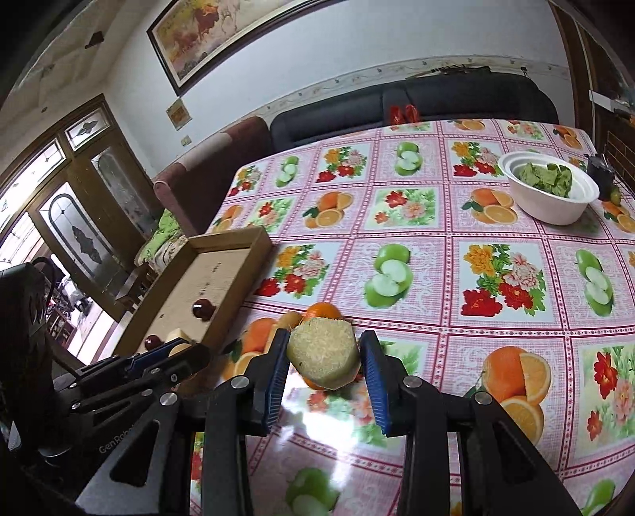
A grasp on the pale chunk requires a jaw opening of about 3 cm.
The pale chunk has a depth from the camera of 10 cm.
